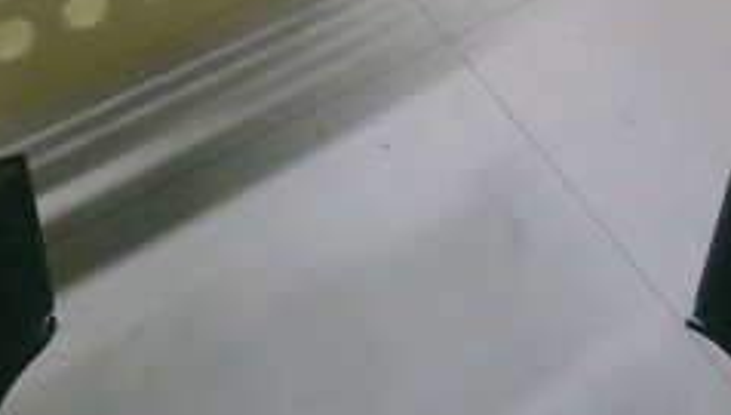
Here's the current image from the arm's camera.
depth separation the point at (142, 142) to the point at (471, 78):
2.4 cm.
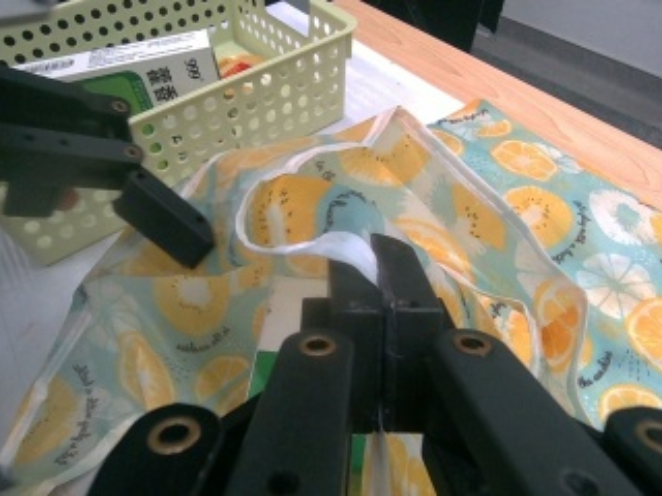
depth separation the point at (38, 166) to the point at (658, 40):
119.2 cm.
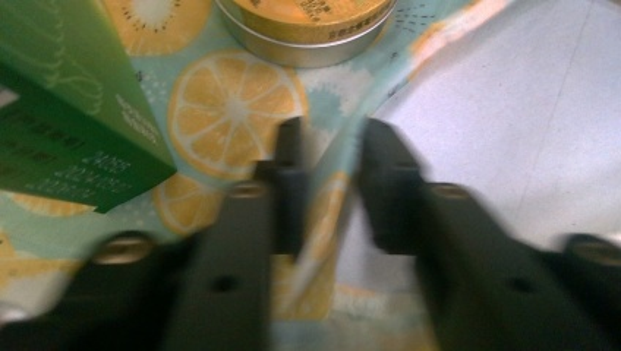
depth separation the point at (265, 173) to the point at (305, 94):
2.9 cm.
